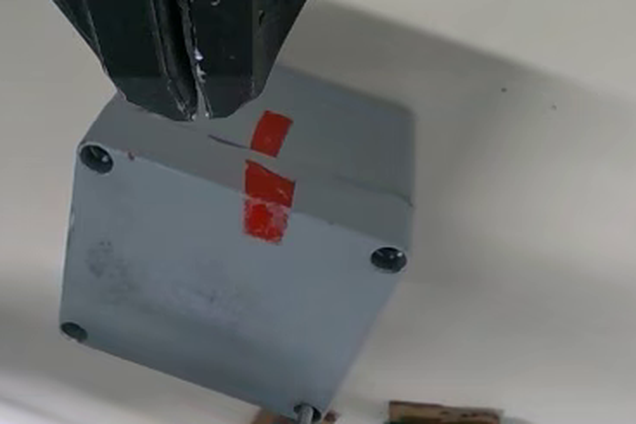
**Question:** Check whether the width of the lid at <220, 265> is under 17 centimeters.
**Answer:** Yep

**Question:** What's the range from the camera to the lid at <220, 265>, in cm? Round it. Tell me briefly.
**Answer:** 15 centimeters from the camera.

